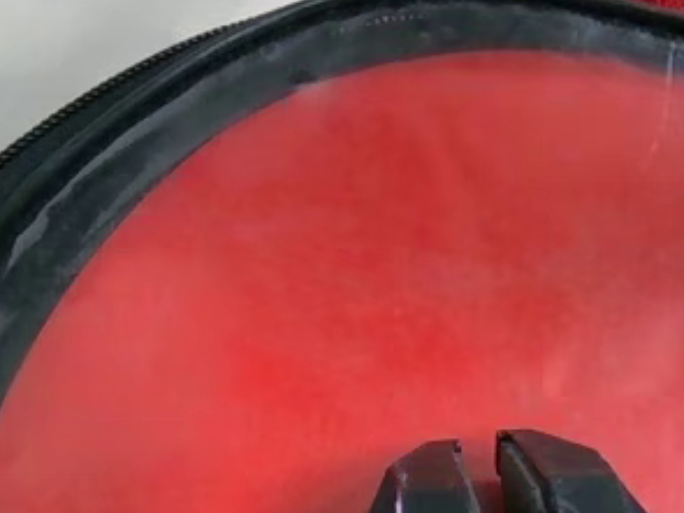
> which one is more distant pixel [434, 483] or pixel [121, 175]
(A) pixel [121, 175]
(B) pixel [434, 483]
(A) pixel [121, 175]
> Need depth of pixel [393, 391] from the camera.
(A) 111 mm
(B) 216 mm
(A) 111 mm
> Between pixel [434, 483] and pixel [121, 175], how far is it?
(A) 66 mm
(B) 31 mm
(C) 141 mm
(A) 66 mm
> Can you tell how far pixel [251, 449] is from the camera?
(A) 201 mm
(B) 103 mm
(B) 103 mm
